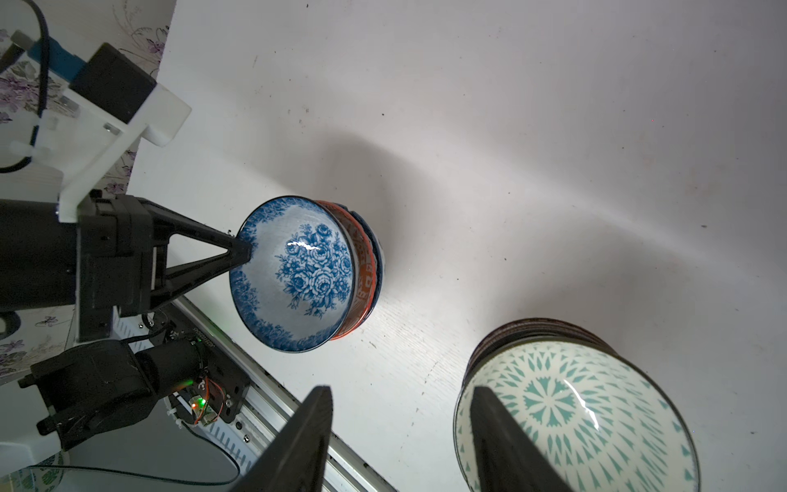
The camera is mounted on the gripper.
How far does the arm still need to advance before the fingertips are even with the blue-and-white rose-patterned ceramic bowl near <293, 288> in cm? Return JSON.
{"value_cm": 15.5}
How far should the hand move laterally to line up with the blue-and-white rose-patterned ceramic bowl near <293, 288> in cm? Return JSON. Positive means left.
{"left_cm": 9.9}
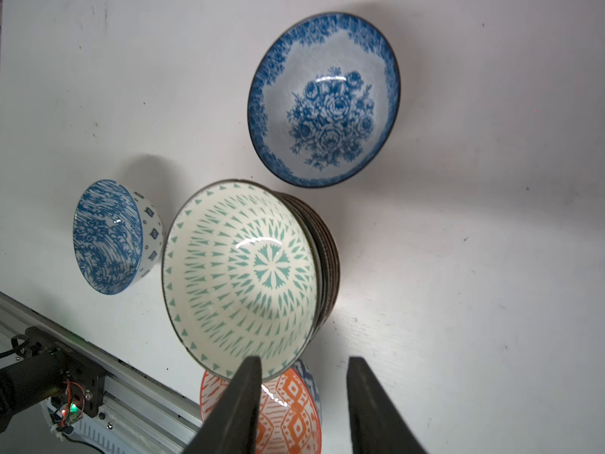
How far does the arm still need to advance before the fingertips are even with the blue-and-white rose-patterned ceramic bowl near <325, 86> in cm? Return JSON.
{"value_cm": 19.0}
How far should the hand move laterally to line up with the blue-and-white rose-patterned ceramic bowl near <325, 86> in cm? Return JSON. Use signs: + is left.
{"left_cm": -2.2}
